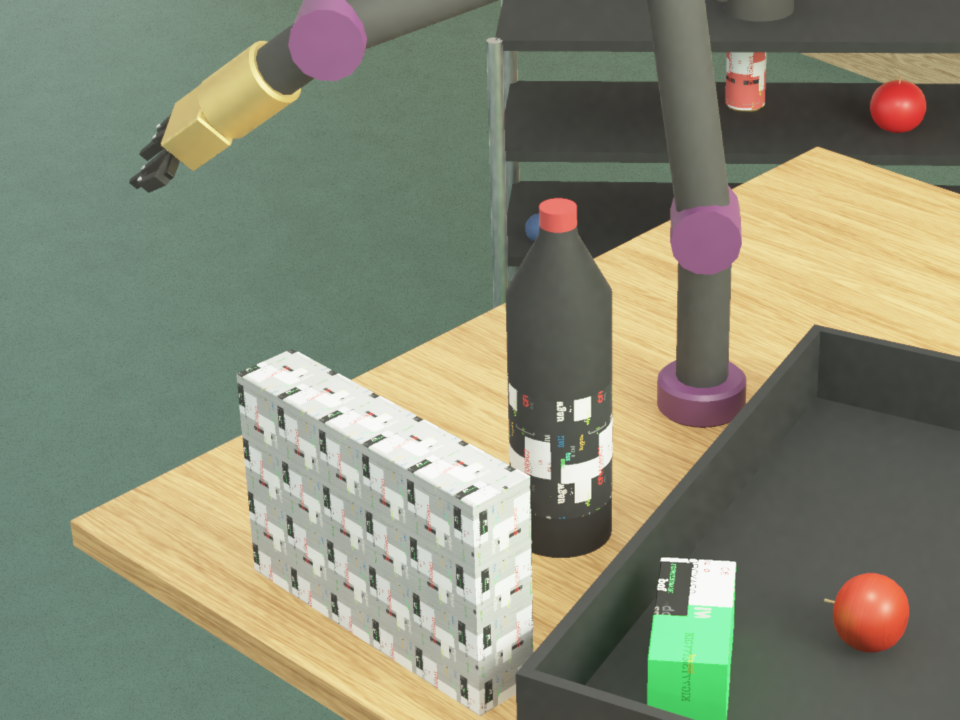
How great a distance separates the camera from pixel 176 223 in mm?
4191

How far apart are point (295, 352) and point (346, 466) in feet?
0.467

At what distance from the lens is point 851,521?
75.95 inches

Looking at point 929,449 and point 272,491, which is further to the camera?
point 929,449

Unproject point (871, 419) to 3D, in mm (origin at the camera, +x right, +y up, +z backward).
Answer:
(366, -56, -2077)

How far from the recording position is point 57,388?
3.657m

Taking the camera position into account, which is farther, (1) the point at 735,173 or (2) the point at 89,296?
(1) the point at 735,173

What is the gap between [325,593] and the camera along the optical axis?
5.969ft

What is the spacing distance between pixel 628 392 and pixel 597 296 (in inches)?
14.02

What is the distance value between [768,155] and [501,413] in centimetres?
89.5

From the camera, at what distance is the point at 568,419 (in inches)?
72.05

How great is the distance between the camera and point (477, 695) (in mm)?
1705

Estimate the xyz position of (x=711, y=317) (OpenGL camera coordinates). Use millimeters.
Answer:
(212, 39, -2036)

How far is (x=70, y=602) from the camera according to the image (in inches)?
123.12

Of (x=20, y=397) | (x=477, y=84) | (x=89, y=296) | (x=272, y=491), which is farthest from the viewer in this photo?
(x=477, y=84)

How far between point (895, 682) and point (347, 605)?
44.0 centimetres

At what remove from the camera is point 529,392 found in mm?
1827
